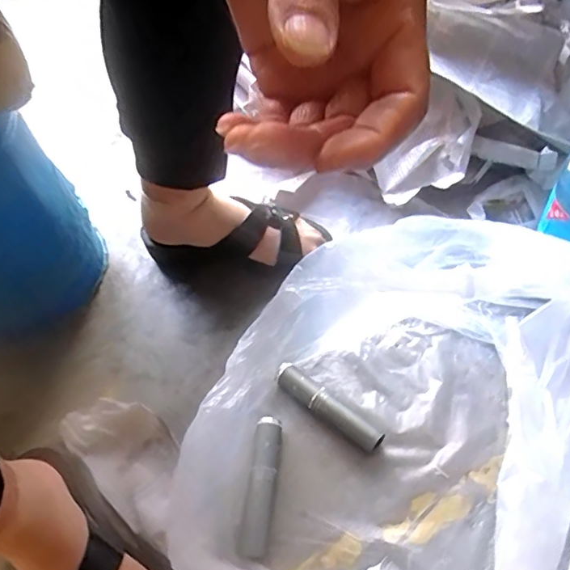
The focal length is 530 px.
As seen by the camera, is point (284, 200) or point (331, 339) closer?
point (331, 339)

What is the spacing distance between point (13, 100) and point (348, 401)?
15.79 inches

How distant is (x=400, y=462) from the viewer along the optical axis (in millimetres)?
512

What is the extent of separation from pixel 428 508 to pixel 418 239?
0.259 m

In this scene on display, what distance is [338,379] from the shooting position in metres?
0.577

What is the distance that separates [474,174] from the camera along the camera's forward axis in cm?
63.9

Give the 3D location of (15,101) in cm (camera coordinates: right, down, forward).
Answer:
(-20.7, -14.0, 44.9)

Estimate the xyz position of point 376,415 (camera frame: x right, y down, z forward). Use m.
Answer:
(0.098, 0.141, 0.548)

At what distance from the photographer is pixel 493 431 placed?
51.9 cm

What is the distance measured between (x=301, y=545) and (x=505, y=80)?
573 millimetres

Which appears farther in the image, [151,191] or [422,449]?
[151,191]

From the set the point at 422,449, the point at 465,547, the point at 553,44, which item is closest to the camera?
the point at 465,547

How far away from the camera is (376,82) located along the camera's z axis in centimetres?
19.8

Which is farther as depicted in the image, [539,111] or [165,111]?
[539,111]

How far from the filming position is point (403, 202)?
643 mm

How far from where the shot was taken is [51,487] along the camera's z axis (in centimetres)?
45.8

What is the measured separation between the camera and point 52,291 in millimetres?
635

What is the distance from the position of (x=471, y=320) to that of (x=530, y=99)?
274mm

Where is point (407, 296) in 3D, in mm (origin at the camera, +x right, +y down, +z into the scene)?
(144, 14, 607)

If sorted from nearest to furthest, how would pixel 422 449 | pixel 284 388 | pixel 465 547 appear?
pixel 465 547
pixel 422 449
pixel 284 388

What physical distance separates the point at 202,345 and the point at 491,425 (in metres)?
0.335

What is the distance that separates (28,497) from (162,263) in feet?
1.063

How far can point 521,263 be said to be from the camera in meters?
0.450
